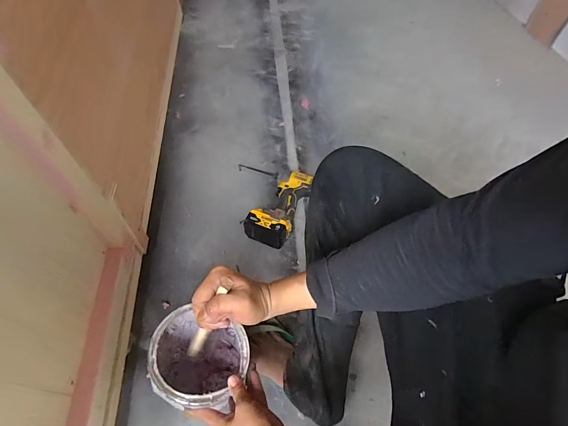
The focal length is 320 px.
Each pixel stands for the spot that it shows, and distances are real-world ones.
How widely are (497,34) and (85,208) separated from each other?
5.108 feet

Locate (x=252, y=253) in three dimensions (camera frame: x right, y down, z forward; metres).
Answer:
(-0.087, 0.107, 0.846)

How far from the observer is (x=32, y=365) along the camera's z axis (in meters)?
0.44

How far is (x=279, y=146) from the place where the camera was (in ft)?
3.46

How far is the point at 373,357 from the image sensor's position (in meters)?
0.66

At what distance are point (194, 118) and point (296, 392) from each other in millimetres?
1040

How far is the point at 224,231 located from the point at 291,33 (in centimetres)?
103.5

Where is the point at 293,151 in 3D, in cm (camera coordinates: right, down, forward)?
(3.0, -20.2, 105.5)

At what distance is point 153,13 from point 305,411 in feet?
4.19

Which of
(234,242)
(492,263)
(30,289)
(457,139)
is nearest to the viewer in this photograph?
(492,263)

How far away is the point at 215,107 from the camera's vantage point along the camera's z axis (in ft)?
4.09

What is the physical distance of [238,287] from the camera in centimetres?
38.6

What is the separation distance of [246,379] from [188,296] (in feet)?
1.09

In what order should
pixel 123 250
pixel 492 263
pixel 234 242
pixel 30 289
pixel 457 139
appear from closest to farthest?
pixel 492 263
pixel 30 289
pixel 123 250
pixel 234 242
pixel 457 139

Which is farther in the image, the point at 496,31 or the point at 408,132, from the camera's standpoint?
the point at 496,31

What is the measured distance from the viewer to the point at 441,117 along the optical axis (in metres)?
1.12

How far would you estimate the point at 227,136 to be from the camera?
1278 mm

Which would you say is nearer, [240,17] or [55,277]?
[55,277]

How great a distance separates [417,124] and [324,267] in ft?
2.94

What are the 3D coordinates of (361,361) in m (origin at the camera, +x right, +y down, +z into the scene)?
(0.161, 0.311, 0.668)

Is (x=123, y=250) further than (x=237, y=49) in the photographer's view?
No

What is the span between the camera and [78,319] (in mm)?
548

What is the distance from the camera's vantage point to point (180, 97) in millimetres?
1221
